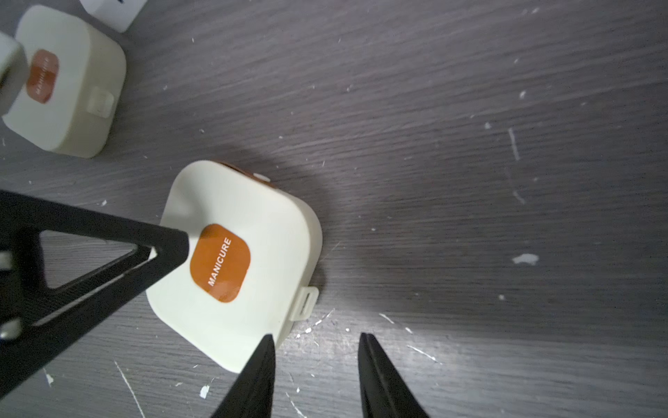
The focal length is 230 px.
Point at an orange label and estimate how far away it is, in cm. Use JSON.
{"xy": [220, 262], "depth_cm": 13.9}
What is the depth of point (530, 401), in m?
0.121
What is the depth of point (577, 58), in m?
0.117
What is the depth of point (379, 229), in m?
0.144
